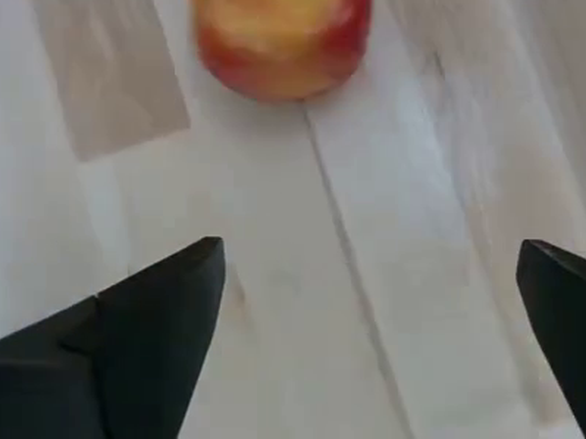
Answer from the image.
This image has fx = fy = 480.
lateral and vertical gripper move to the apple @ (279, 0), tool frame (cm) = left by 2.4, up by 5.5
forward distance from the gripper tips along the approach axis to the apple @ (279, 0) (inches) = 1.5
